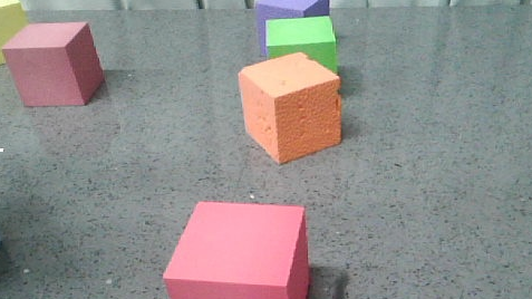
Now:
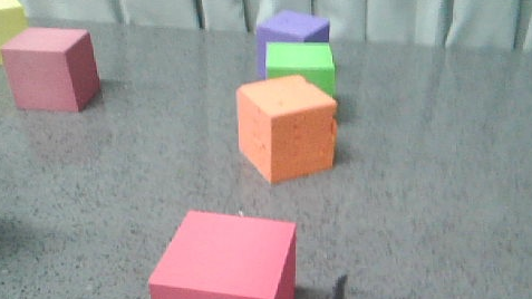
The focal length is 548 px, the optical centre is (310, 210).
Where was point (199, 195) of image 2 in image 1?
[209, 181]
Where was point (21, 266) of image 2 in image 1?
[42, 264]
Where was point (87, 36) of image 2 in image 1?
[87, 28]
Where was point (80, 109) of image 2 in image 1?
[86, 102]
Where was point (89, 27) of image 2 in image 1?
[89, 17]
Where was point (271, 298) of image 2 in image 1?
[284, 284]
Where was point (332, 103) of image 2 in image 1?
[336, 78]
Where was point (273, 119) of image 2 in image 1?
[277, 100]
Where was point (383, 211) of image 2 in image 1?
[393, 183]
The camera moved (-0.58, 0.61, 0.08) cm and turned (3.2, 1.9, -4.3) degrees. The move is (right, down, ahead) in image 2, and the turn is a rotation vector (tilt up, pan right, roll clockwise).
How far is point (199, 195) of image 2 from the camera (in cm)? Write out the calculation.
Same point in image 1: (209, 181)
Lens distortion: small
With the camera's turn undone = (209, 181) rotated by (-3.2, -1.9, 4.3) degrees = (192, 203)
Disparity in y = 203 - 195 = 8 px, too small to triangulate
Depth by eye ≈ 42.9 cm
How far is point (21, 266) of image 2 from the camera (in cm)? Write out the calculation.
Same point in image 1: (42, 264)
Lens distortion: small
With the camera's turn undone = (42, 264) rotated by (-3.2, -1.9, 4.3) degrees = (13, 275)
Disparity in y = 275 - 266 = 9 px, too small to triangulate
Depth by eye ≈ 35.7 cm
